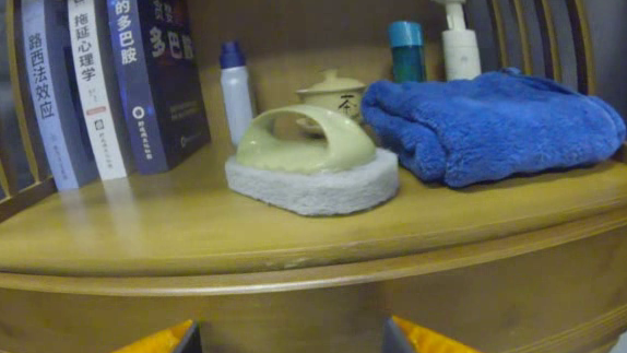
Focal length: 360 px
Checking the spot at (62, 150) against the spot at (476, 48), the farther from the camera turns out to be the spot at (476, 48).
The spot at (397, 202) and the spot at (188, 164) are 239 mm apart.
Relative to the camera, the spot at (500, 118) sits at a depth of 194 mm.
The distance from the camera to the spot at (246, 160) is 242 mm.
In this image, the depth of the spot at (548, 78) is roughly 288 mm.
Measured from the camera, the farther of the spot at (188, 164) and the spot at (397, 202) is the spot at (188, 164).
